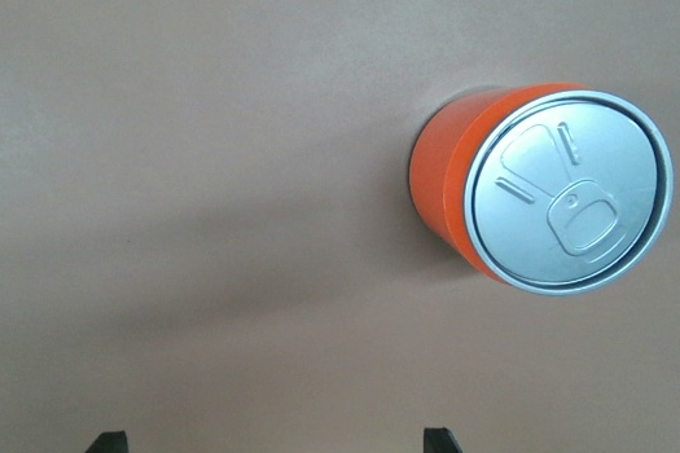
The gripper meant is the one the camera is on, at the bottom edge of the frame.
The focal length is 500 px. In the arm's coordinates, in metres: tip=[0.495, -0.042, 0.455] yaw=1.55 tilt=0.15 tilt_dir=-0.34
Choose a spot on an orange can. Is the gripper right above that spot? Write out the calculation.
Orange can: pixel (544, 180)
Going straight down, the gripper lands at: (314, 207)
Error right in the picture ≈ 0.186 m
Error up in the picture ≈ 0.055 m
Picture right, in the arm's axes = (cos(yaw), sin(yaw)) = (cos(1.55), sin(1.55)) = (0.021, 1.000)
Picture up, in the arm's axes = (-sin(yaw), cos(yaw)) = (-1.000, 0.021)
Move = error right * picture right + error up * picture up = 0.186 * (0.021, 1.000) + 0.055 * (-1.000, 0.021) = (-0.051, 0.187) m
Target = tip + move = (0.495, -0.042) + (-0.051, 0.187) = (0.444, 0.145) m
Distance to move = sqrt((-0.051)^2 + 0.187^2) = 0.194 m
Lined up (within 0.02 m)? 0.194 >= 0.02, so no
